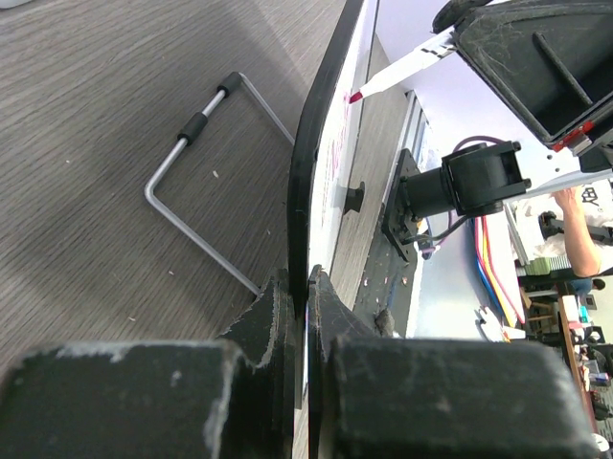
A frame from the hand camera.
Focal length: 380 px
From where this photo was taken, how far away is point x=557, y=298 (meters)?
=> Close to 3.063 m.
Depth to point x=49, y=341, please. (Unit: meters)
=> About 0.161 m from the camera.
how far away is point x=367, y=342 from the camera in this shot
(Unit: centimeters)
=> Roughly 3.7 cm from the viewpoint.
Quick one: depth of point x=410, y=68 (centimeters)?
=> It's 16.7 cm away.
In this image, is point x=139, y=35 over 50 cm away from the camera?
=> No.
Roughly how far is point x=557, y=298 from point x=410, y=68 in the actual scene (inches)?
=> Just about 141.1 in.
